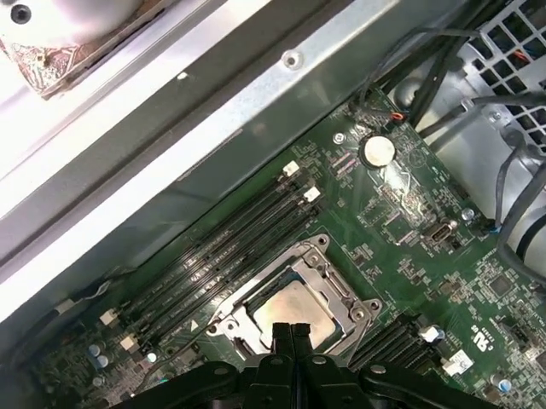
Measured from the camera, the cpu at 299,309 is 217 millimeters away.
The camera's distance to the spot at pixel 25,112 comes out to 253 millimeters.
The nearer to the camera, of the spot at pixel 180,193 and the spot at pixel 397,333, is the spot at pixel 180,193.
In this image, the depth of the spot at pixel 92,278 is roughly 180 millimeters.
